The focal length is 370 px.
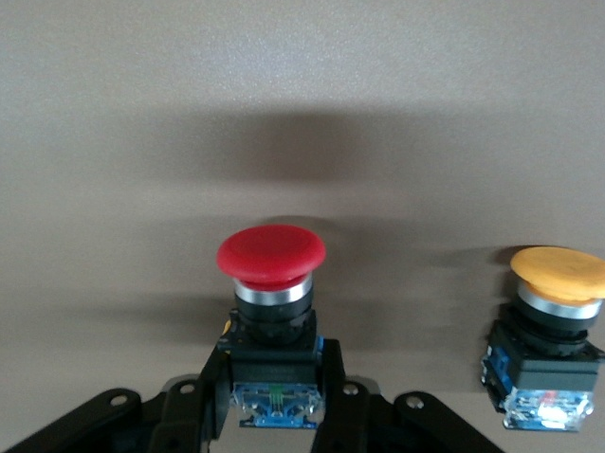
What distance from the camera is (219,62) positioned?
5.99 inches

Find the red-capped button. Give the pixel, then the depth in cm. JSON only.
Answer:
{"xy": [271, 283], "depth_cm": 12.8}

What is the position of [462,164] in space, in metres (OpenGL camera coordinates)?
(0.070, 0.027, -0.159)

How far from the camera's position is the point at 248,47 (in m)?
0.150

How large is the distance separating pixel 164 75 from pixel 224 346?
0.114m

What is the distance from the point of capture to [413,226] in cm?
16.9

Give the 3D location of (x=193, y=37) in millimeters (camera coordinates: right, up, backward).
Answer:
(-44, 78, -150)

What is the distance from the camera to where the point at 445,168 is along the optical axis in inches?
6.29

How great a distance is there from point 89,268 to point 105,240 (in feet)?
0.063

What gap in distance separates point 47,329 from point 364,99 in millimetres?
202

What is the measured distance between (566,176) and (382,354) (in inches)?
4.71

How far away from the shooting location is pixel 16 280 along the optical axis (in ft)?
0.623

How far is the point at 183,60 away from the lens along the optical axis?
153 mm

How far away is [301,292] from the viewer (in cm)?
13.2

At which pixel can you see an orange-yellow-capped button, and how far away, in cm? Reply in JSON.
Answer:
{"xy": [554, 331], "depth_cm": 15.2}

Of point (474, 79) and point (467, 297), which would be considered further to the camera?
point (467, 297)

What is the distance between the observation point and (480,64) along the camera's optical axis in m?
0.147

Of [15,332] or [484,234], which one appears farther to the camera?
[15,332]

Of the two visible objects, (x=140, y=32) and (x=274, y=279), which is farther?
(x=140, y=32)
